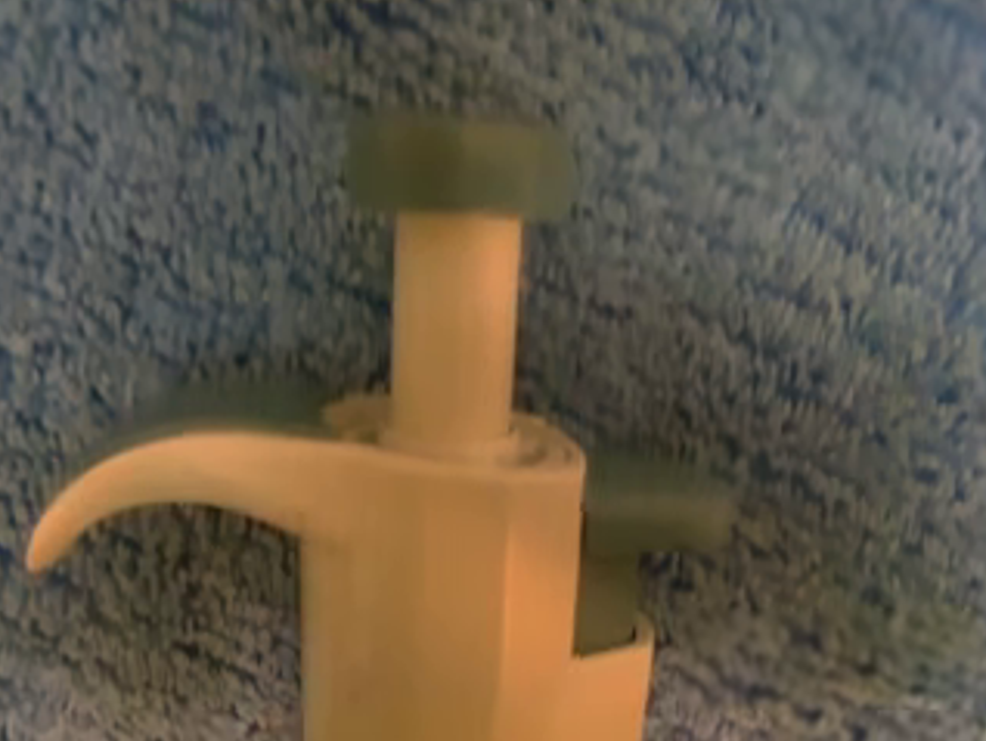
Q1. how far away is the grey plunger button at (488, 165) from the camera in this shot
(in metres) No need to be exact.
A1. The camera is 0.09 metres from the grey plunger button at (488, 165).

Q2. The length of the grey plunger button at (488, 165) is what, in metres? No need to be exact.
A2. 0.02 metres or so.

